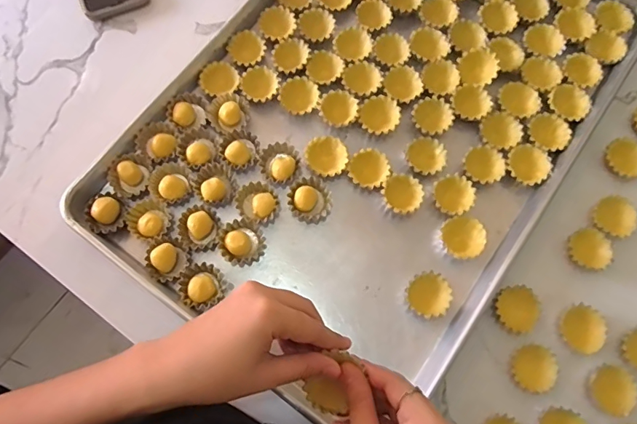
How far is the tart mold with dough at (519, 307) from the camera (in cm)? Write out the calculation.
Edges: (517, 285), (517, 334)
Real size: about 4.9 cm
Apparent size = 334 - 285 = 49 px
Focal length: about 450 px
Depth = focal length * real size / apparent size = 450 * 4.9 / 49 = 45.0 cm
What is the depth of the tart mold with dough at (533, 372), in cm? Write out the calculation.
Edges: (533, 344), (533, 394)
Real size: about 4.7 cm
Apparent size = 394 - 344 = 50 px
Depth = focal length * real size / apparent size = 450 * 4.7 / 50 = 42.3 cm
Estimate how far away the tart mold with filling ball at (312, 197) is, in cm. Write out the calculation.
Edges: (309, 176), (309, 224)
Real size: about 5.1 cm
Apparent size = 224 - 176 = 48 px
Depth = focal length * real size / apparent size = 450 * 5.1 / 48 = 47.8 cm
